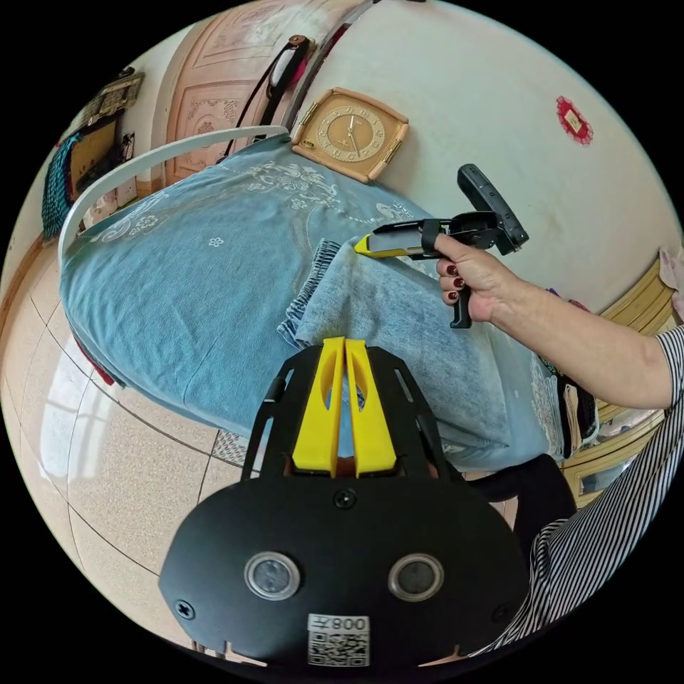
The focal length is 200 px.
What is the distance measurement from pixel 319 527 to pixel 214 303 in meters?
0.251

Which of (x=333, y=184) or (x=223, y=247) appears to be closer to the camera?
(x=223, y=247)

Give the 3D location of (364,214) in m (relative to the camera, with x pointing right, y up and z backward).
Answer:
(0.054, 0.382, -0.492)

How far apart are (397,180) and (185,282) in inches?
38.93

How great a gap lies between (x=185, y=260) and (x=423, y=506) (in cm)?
34.6

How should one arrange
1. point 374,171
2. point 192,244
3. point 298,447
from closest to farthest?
1. point 298,447
2. point 192,244
3. point 374,171

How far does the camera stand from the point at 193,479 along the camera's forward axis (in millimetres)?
500

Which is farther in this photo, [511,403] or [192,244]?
[511,403]

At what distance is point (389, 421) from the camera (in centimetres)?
7.6

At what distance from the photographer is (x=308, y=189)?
445 millimetres

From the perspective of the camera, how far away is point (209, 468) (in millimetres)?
541

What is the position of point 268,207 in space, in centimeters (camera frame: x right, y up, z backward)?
(-16.1, 29.6, -33.8)

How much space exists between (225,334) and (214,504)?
19.7 centimetres

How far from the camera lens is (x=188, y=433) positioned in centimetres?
55.2

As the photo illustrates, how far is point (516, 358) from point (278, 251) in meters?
0.797

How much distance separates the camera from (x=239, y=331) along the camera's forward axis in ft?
0.692

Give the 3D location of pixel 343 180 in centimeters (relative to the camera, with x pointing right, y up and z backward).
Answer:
(-0.9, 61.4, -57.5)

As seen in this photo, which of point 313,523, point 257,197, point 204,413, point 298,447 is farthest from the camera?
point 257,197

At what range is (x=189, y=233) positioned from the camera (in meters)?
0.231

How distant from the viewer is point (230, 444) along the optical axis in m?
0.602

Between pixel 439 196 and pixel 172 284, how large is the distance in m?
1.099

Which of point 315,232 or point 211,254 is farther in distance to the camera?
point 315,232

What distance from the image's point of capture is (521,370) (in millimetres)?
551
